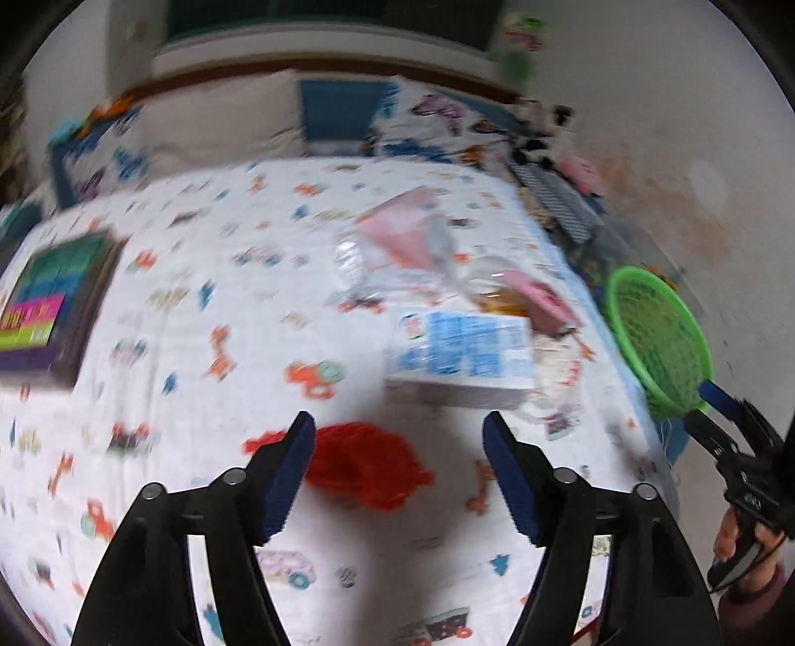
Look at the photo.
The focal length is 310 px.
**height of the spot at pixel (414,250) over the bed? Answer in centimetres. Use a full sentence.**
Measured up from the bed, the spot at pixel (414,250) is at 3.6 centimeters.

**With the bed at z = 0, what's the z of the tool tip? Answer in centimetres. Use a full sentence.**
To bring its tips level with the bed, the hand must descend 9.1 centimeters.

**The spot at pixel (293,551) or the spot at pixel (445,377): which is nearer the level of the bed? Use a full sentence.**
The one that's lower is the spot at pixel (293,551).

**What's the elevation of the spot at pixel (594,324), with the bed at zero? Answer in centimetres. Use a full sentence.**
Relative to the bed, the height of the spot at pixel (594,324) is 0.0 centimeters.

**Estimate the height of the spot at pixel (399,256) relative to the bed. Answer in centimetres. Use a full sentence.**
The spot at pixel (399,256) is 2.9 centimeters above the bed.

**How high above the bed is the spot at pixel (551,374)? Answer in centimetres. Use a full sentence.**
Relative to the bed, the height of the spot at pixel (551,374) is 4.4 centimeters.

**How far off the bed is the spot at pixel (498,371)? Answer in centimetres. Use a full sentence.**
Relative to the bed, the height of the spot at pixel (498,371) is 5.5 centimeters.

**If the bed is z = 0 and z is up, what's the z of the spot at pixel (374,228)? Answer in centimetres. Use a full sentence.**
The spot at pixel (374,228) is 4.6 centimeters above the bed.

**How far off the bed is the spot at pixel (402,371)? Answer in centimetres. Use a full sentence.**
Measured up from the bed, the spot at pixel (402,371) is at 4.0 centimeters.

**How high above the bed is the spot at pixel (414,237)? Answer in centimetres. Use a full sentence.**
Relative to the bed, the height of the spot at pixel (414,237) is 4.5 centimeters.

